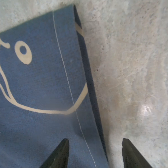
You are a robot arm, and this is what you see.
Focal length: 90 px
I'm trying to aim at the pillowcase seen at (23, 87) — tell me the sideways and up/down shift. Measure in cm. Approximately 8.4 cm left and 4.0 cm up.
How far should I advance the hand so its fingertips are level with the pillowcase seen at (23, 87), in cm? Close to 3.2 cm.
